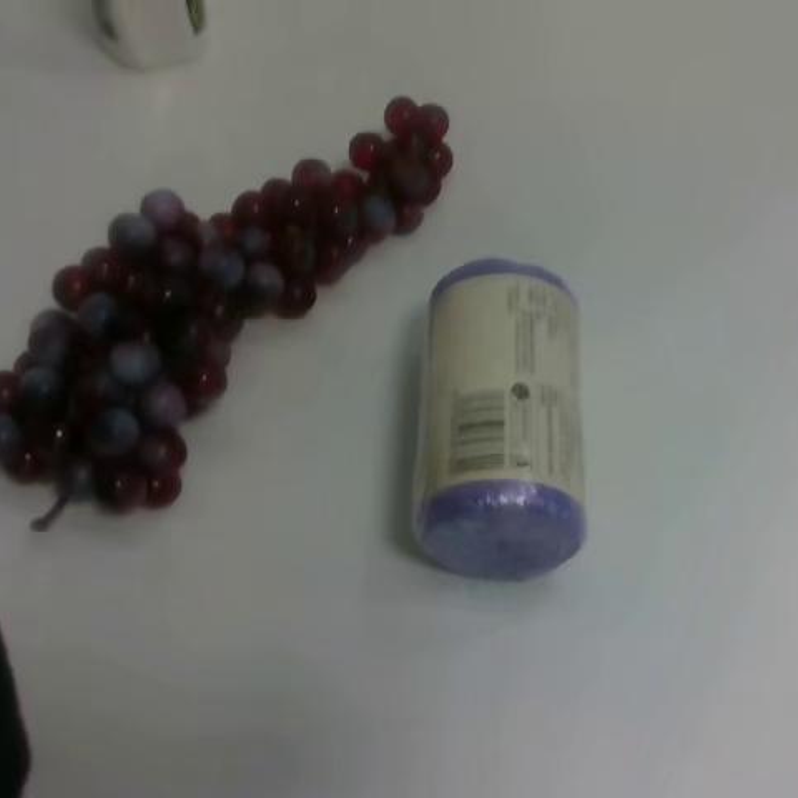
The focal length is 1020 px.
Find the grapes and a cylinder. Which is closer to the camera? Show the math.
Grapes: pixel (185, 331), depth ≈ 39.8 cm
Cylinder: pixel (497, 418), depth ≈ 36.0 cm
Comparison: 36.0 < 39.8
Closer to the camera: cylinder
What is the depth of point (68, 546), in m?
0.390
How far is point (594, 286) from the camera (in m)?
0.472
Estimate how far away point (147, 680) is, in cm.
36.2
